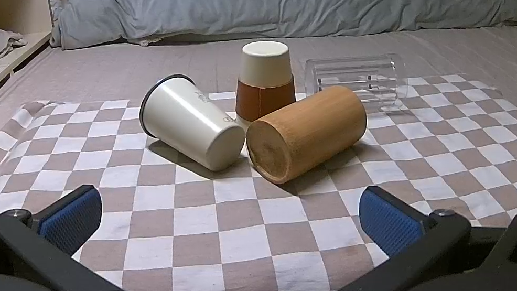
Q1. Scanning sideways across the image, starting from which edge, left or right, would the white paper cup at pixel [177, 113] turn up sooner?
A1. left

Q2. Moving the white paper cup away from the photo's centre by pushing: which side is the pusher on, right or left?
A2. right

